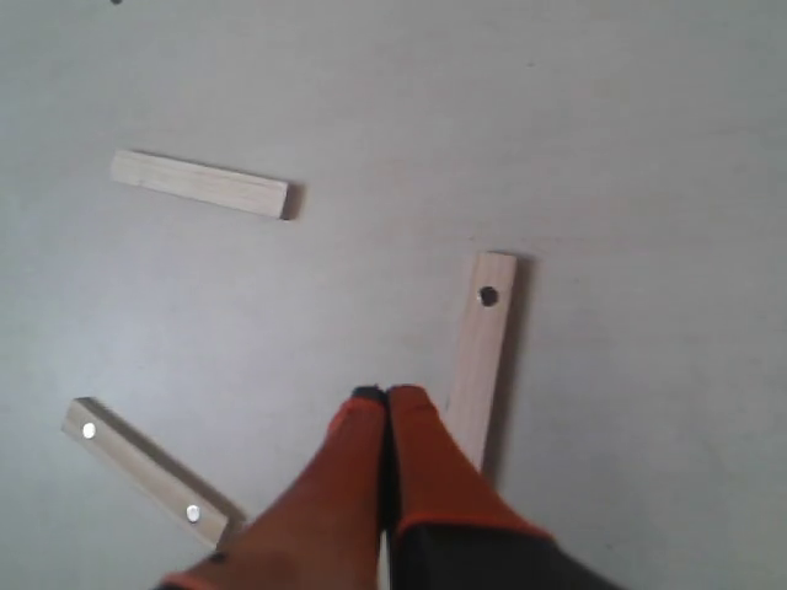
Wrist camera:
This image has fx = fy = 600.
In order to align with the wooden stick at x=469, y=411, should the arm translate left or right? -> Right.
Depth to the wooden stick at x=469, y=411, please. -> 25.1 cm.
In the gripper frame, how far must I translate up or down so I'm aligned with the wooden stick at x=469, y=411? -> 7.1 cm down.
